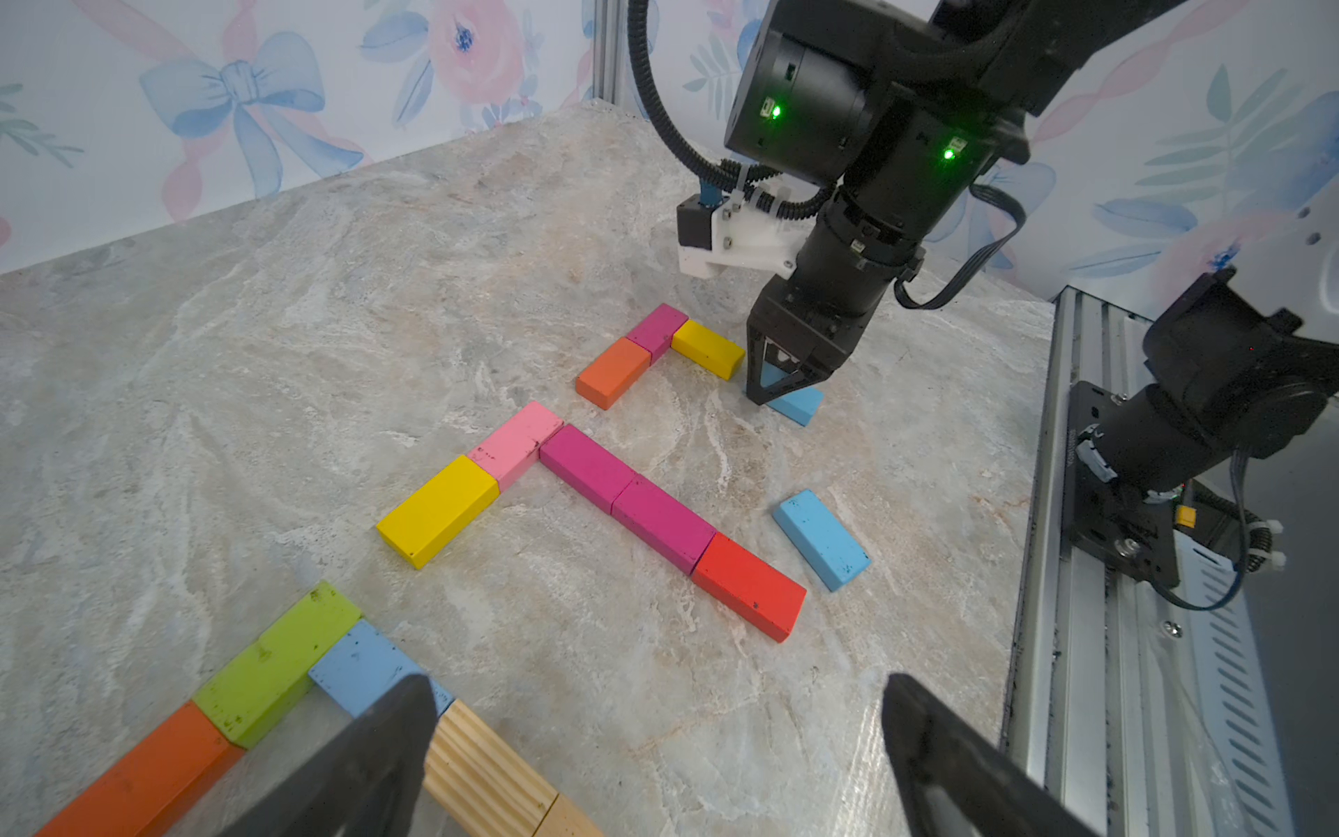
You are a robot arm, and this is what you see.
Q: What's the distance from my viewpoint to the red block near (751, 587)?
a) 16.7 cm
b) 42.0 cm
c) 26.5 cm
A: c
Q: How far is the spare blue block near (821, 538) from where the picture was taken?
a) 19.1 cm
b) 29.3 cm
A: b
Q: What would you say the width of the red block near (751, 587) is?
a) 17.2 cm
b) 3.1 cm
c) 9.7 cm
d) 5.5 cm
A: b
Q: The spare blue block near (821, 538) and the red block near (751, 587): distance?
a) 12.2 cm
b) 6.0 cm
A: b
